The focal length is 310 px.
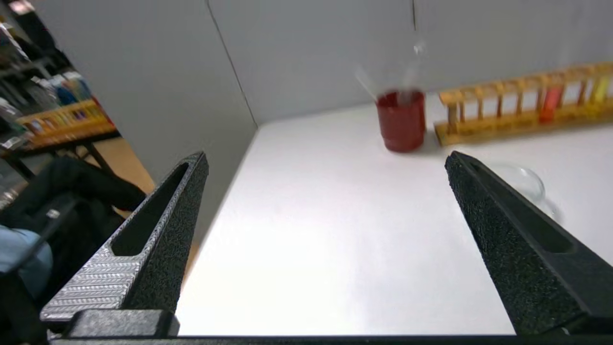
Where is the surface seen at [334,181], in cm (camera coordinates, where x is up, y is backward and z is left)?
(-2.0, -52.7, -5.2)

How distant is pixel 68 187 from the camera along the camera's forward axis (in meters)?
1.26

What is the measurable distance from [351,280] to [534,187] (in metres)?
0.27

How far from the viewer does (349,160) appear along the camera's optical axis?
0.56m

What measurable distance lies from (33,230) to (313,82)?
43.75 inches

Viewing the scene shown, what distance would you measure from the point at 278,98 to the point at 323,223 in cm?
40.8

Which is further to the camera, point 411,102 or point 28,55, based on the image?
point 28,55

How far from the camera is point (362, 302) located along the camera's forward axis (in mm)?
340

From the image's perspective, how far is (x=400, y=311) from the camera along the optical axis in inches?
12.65

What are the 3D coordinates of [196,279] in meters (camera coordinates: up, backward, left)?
(-0.153, -0.434, 0.150)

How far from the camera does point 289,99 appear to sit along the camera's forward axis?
2.496 ft

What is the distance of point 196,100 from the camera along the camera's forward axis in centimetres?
80.1

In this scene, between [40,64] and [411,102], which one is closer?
[411,102]

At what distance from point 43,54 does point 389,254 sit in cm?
357.3

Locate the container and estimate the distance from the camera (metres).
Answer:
[526,178], 0.419 metres

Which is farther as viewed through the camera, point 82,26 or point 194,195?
point 82,26

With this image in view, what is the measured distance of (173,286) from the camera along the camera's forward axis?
0.288 ft

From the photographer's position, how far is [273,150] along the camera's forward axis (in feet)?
2.21
